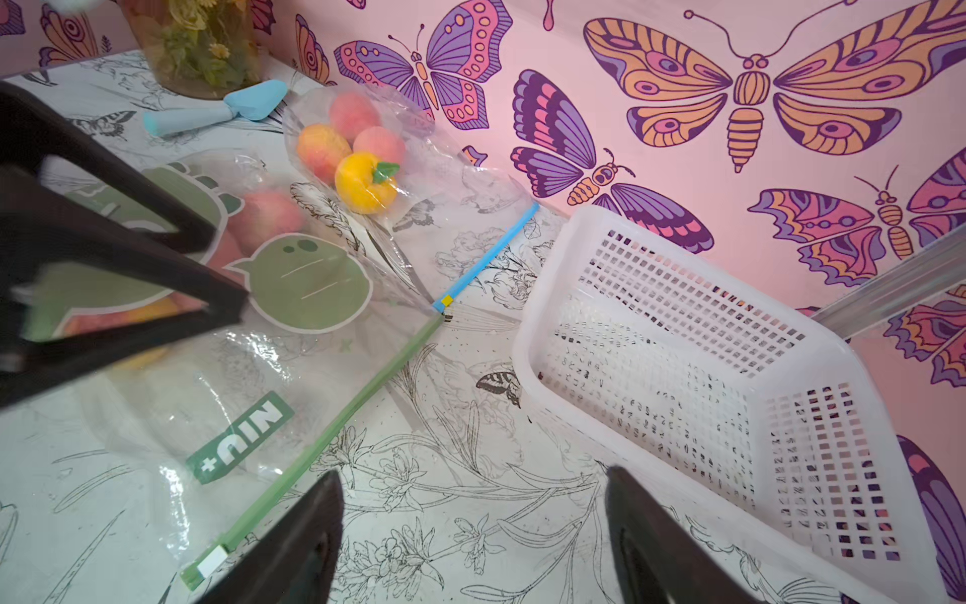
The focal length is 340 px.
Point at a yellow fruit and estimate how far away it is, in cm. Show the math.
Location: (367, 190)
Endpoints: (335, 181), (396, 184)
Size in pixels = √((396 - 335)² + (184 - 181)²) = 61 px
Real size ≈ 7.3 cm
Distance = focal length · real size / size in pixels = 340 · 7.3 / 61 = 40.7 cm
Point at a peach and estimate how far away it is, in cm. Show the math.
Location: (353, 114)
Endpoints: (340, 94), (362, 131)
Size in pixels = √((362 - 340)² + (131 - 94)²) = 43 px
Real size ≈ 5.8 cm
Distance = focal length · real size / size in pixels = 340 · 5.8 / 43 = 45.9 cm
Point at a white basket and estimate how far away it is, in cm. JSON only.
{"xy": [659, 355], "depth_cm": 44.1}
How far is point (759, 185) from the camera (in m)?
0.46
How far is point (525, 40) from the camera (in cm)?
46.9
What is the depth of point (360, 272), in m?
0.35
